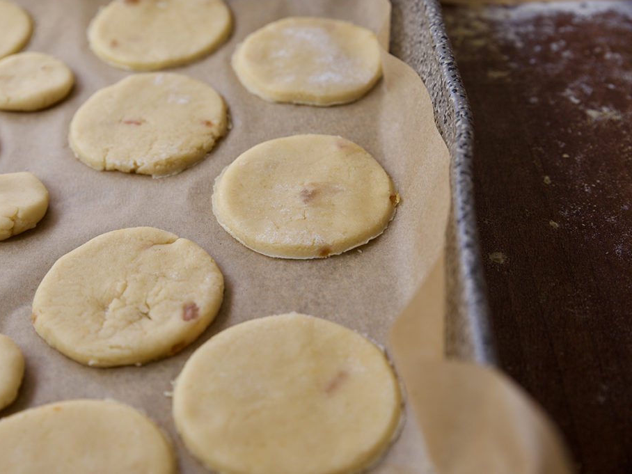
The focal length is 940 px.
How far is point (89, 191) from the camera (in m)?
0.387
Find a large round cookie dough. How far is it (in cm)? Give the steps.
Location: (127, 298)
Opposite edges: (33, 318), (221, 276)
Size in the image = sqrt((221 - 33)^2 + (318 - 276)^2) = 193 px
True size: about 7.0 cm
Depth = focal length * true size / size in the image = 940 * 7.0 / 193 = 34.1 cm
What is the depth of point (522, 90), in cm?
43.7
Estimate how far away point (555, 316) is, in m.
0.343
